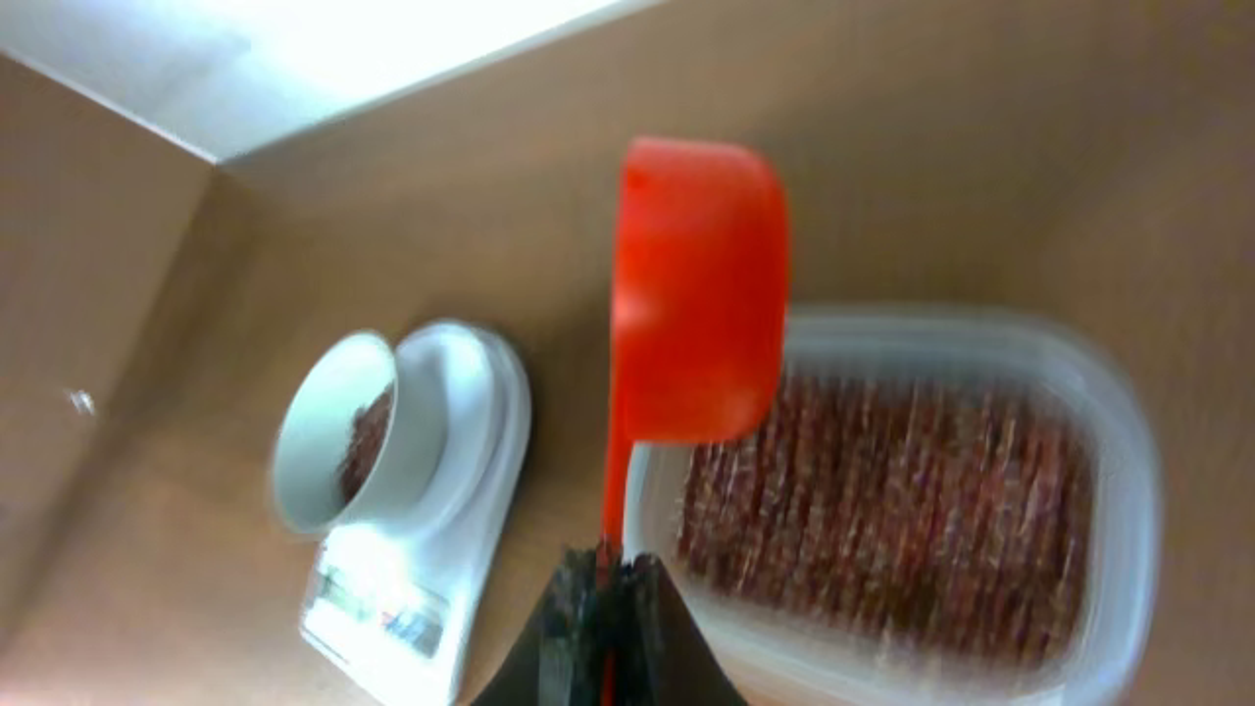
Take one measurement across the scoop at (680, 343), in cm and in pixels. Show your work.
Actual span ≈ 2.7 cm
Edge pixels: (612, 341), (780, 348)
Span in the image = sqrt((780 - 612)^2 + (348 - 341)^2) = 168 px
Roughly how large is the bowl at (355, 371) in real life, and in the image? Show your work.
Actual span ≈ 10.9 cm
Edge pixels: (309, 533), (401, 366)
Span in the image = sqrt((401 - 309)^2 + (533 - 366)^2) = 191 px
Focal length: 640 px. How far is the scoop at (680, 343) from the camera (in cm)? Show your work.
Distance from the camera = focal length * actual span / span in the image = 640 * 2.7 / 168 = 10.3 cm
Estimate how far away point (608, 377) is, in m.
0.379
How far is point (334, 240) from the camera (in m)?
0.671
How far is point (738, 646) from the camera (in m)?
0.211
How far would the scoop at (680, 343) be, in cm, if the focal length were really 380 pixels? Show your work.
Distance from the camera = focal length * actual span / span in the image = 380 * 2.7 / 168 = 6.1 cm
